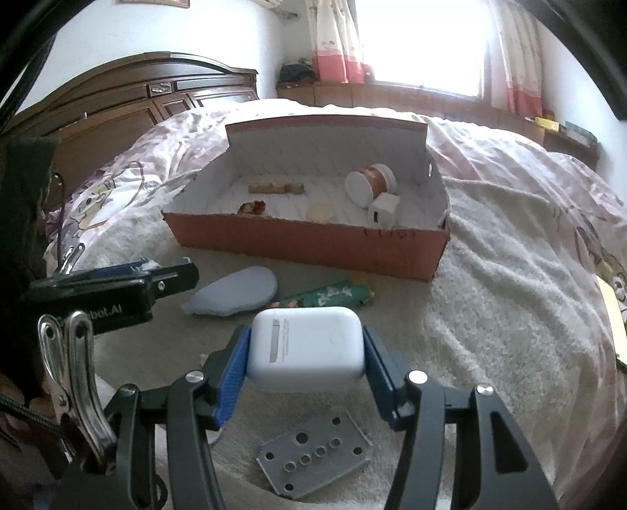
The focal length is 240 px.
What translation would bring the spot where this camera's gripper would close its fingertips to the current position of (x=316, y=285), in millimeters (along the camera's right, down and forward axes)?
(10, -23, 66)

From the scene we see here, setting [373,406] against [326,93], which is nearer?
[373,406]

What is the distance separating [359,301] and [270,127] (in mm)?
254

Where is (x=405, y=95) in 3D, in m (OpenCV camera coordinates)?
(0.946, -1.596, 1.636)

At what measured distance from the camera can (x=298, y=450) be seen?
0.110 metres

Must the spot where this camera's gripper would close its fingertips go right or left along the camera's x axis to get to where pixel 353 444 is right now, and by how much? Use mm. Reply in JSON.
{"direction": "right", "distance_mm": 28}

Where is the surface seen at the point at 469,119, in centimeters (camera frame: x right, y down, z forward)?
(155.5, -139.8, 151.2)

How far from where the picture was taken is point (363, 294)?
0.568 feet

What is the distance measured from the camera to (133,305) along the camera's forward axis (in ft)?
0.279

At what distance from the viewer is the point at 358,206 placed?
10.11 inches

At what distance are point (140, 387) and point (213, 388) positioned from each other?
0.139m

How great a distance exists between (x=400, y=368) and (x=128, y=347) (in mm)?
223

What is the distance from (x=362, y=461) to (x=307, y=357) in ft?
0.257

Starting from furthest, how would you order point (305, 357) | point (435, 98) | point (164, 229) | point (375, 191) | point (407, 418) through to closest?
point (435, 98), point (164, 229), point (375, 191), point (305, 357), point (407, 418)

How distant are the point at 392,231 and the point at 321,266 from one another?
0.072 m

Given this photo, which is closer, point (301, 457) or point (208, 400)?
point (208, 400)

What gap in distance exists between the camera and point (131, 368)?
0.158 m

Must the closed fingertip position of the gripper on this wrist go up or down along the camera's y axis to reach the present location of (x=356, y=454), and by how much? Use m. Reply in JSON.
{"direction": "down", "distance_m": 0.071}

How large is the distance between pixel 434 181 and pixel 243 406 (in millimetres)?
265

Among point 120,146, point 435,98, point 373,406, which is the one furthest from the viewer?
point 435,98

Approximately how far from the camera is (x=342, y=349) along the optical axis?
0.322 ft

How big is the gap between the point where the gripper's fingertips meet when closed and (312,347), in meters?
0.030

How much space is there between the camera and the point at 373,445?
110mm

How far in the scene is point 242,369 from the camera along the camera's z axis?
0.096 meters

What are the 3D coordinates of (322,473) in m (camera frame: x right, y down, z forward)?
(0.011, 0.115, 0.098)

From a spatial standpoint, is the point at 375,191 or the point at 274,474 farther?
the point at 375,191

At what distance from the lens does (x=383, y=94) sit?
1.710 metres
